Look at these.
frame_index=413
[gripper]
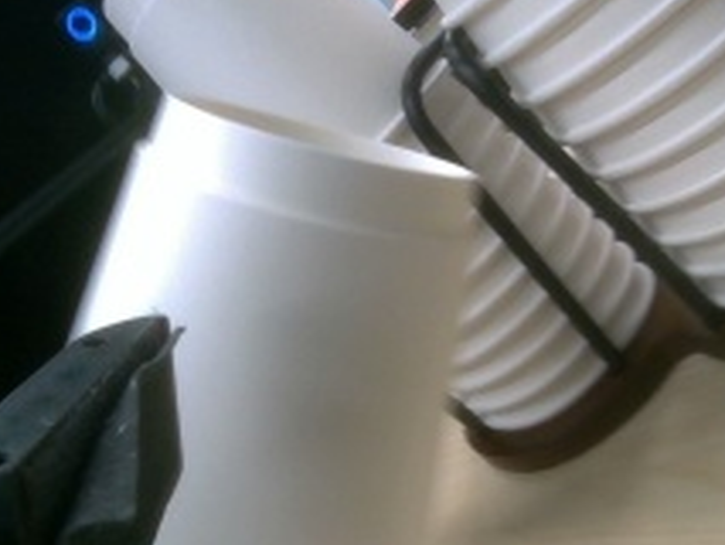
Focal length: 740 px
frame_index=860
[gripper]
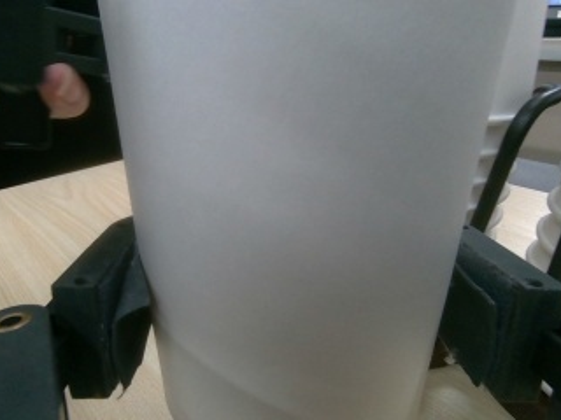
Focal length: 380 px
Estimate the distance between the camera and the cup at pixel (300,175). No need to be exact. 2 in
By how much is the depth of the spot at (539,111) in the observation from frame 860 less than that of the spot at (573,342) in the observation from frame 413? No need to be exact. 4 in
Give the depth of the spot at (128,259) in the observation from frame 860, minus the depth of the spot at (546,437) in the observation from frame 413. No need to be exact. -7 in
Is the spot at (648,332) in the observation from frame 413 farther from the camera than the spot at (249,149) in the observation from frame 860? yes
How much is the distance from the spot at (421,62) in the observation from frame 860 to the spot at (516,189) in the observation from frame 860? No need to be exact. 17 in
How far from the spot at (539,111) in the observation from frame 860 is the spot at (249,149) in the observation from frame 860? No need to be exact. 6 in
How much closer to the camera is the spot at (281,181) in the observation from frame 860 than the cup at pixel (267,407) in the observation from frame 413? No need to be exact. 3 in
